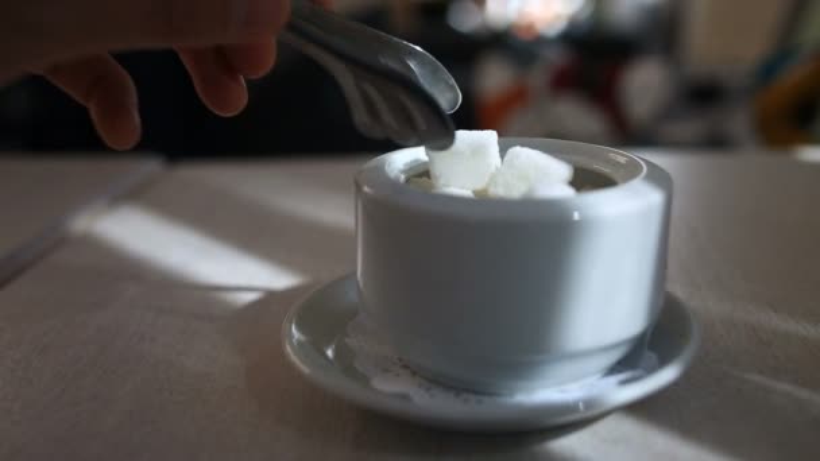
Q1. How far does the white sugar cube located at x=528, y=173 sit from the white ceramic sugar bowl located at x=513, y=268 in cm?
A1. 4 cm

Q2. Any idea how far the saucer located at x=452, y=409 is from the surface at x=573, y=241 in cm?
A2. 6 cm

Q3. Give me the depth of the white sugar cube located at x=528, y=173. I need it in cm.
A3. 39 cm

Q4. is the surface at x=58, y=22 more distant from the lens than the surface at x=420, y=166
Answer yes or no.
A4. No

